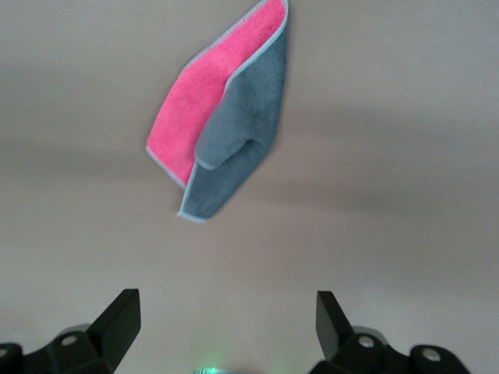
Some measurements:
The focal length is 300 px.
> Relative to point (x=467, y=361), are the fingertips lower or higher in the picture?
higher
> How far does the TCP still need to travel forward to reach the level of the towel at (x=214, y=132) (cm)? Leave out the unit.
20.9
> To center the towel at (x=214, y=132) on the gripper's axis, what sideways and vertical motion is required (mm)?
left 32, then up 103
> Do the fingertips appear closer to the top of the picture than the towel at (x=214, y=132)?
no
